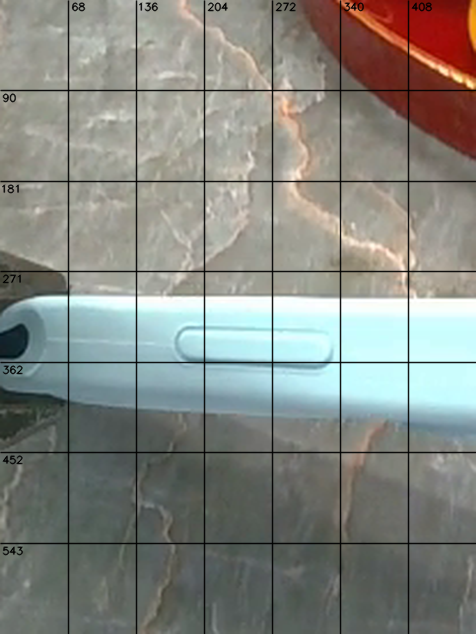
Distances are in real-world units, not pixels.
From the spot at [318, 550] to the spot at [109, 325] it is 3 inches.
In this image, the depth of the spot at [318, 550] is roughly 7 inches.
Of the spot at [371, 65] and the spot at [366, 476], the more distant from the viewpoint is the spot at [371, 65].
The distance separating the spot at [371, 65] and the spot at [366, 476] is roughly 5 inches.
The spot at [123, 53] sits 11 inches from the camera.
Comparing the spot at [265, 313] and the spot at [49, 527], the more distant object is the spot at [49, 527].
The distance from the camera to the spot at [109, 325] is 4 inches.
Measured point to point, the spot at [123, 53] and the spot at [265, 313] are 8 inches apart.
